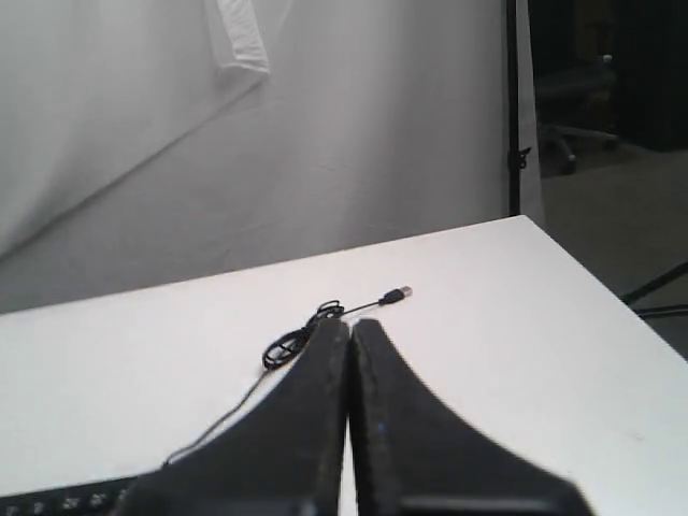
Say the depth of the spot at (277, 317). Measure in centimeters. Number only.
55.5
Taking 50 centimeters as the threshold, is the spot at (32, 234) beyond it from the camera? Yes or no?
Yes.
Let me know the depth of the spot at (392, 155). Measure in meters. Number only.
1.060
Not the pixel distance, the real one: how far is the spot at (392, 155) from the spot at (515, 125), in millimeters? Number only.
252
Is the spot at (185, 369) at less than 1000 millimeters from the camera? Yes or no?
Yes.
